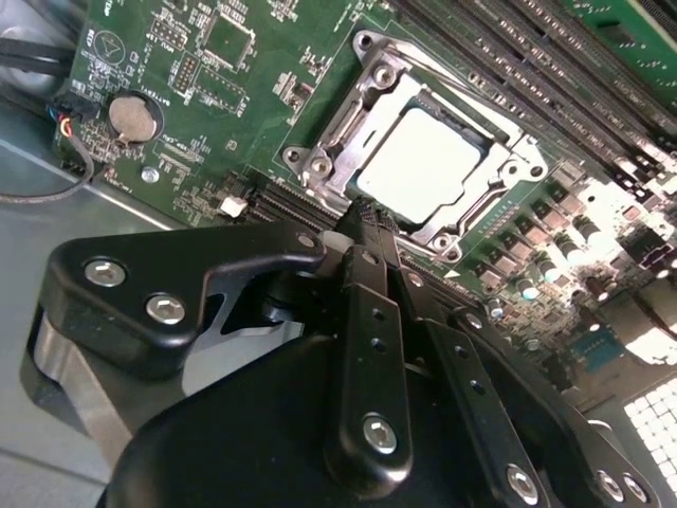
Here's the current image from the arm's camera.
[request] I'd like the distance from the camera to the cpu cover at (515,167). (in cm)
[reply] 18.2 centimetres
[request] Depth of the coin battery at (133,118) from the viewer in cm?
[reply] 17.7 centimetres
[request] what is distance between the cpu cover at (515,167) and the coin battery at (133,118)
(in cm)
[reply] 16.5 centimetres
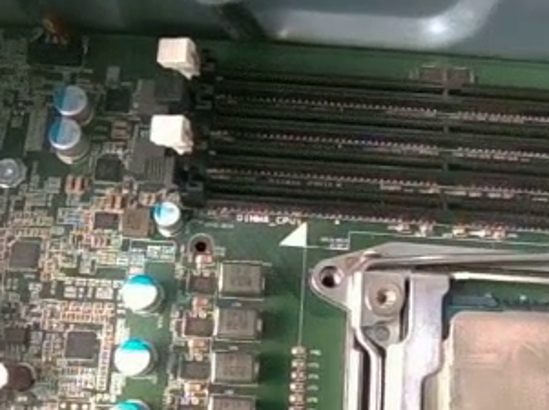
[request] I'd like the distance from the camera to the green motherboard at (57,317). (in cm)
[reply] 17.4 centimetres
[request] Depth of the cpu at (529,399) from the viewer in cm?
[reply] 16.3 centimetres
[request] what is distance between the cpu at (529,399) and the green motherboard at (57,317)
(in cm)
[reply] 11.2 centimetres
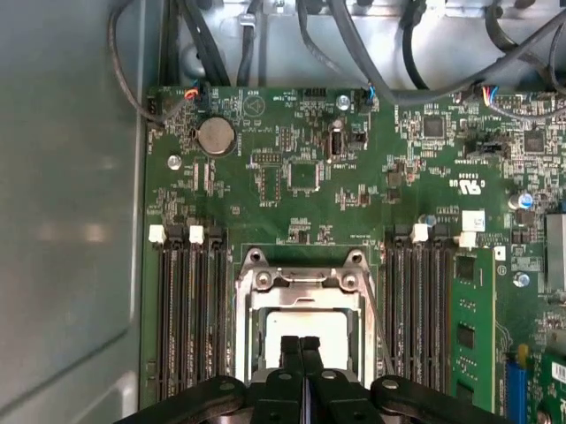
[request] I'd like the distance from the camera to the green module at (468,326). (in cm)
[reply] 17.4 centimetres
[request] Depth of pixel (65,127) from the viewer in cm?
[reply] 12.8 centimetres
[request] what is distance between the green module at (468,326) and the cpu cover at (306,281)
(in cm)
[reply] 8.4 centimetres
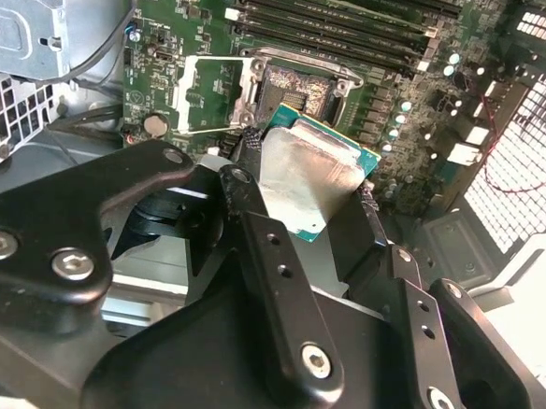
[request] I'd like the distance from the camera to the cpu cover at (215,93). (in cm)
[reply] 31.4 centimetres
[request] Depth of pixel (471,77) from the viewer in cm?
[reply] 29.4 centimetres
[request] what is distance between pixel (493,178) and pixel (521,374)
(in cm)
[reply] 24.3 centimetres
